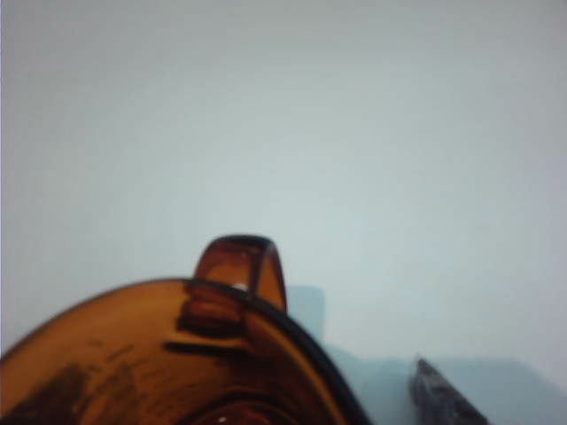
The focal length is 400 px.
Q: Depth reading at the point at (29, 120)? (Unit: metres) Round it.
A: 0.20 meters
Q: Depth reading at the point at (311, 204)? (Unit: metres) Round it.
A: 0.14 meters
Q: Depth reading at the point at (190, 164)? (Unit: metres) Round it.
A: 0.16 meters
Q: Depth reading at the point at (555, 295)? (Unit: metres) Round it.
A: 0.11 meters
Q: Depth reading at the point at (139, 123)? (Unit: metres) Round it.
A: 0.18 meters
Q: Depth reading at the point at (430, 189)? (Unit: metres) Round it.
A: 0.14 meters
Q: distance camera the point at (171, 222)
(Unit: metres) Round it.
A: 0.15 meters
